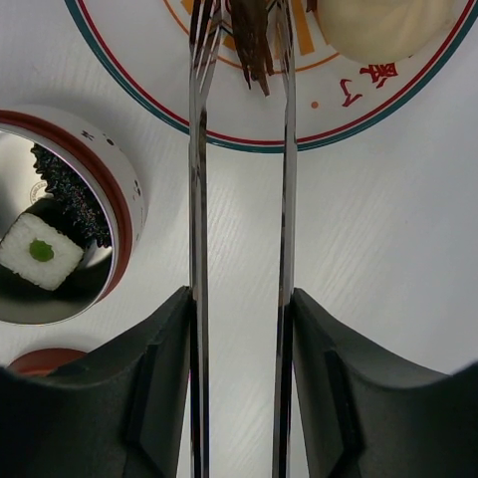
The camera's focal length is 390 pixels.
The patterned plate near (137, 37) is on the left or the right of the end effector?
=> left
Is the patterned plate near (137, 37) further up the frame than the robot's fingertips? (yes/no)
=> yes
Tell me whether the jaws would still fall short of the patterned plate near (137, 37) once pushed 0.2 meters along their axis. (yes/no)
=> no
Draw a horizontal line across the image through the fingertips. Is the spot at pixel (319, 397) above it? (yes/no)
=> no
